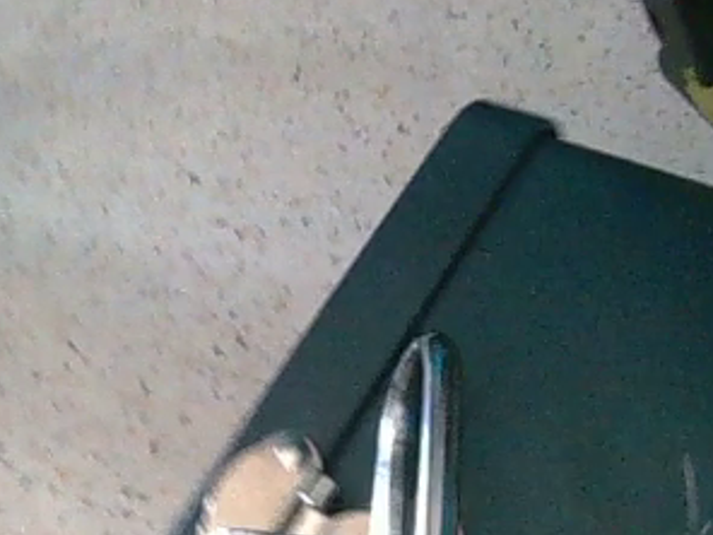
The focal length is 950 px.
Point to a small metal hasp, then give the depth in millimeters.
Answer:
(270, 483), 123 millimeters

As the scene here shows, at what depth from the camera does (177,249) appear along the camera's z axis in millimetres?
338

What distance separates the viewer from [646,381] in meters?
0.128

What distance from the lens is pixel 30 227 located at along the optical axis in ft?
1.186

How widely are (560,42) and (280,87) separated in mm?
107

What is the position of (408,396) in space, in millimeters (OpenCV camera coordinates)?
(6, 15, 112)

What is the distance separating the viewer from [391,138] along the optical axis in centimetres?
34.5

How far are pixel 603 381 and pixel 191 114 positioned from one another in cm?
27.7

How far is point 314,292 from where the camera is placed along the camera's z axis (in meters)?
0.314

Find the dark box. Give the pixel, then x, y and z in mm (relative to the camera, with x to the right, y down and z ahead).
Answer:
[637,365], at (38, 14, 130)

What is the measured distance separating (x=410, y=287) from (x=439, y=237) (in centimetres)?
1.0

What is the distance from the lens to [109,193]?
36.2 cm

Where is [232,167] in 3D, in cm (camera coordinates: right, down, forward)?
(-4.7, -3.7, 35.5)

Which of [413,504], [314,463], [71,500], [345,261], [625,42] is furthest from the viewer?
[625,42]

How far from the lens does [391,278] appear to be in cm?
14.2

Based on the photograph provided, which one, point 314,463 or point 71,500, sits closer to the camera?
point 314,463

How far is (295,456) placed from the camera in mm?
125

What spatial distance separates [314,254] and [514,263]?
185mm

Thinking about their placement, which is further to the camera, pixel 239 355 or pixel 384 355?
pixel 239 355
